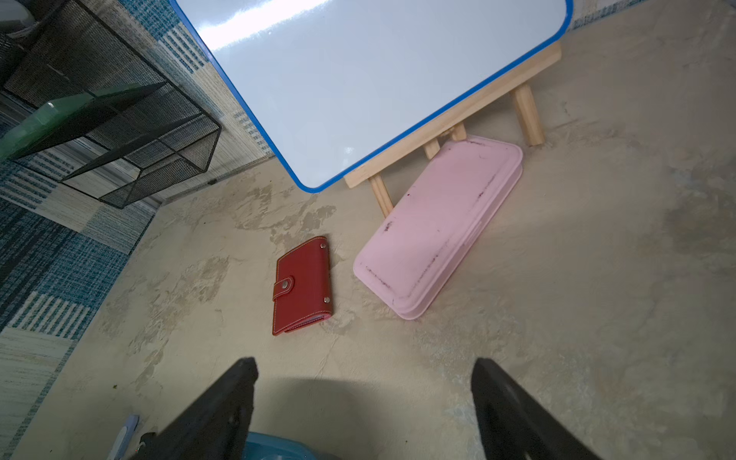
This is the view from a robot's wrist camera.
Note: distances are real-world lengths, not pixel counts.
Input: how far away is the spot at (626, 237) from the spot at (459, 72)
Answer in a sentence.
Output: Going straight from the spot at (459, 72) to the spot at (626, 237) covers 0.193 metres.
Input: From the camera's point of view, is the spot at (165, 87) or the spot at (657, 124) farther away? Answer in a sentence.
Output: Of the spot at (657, 124) and the spot at (165, 87), the more distant from the viewpoint is the spot at (165, 87).
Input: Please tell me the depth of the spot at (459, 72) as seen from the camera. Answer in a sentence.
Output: Measured from the camera, the spot at (459, 72) is 0.245 metres away.
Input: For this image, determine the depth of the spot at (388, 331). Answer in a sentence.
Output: The spot at (388, 331) appears at a camera distance of 0.262 metres.
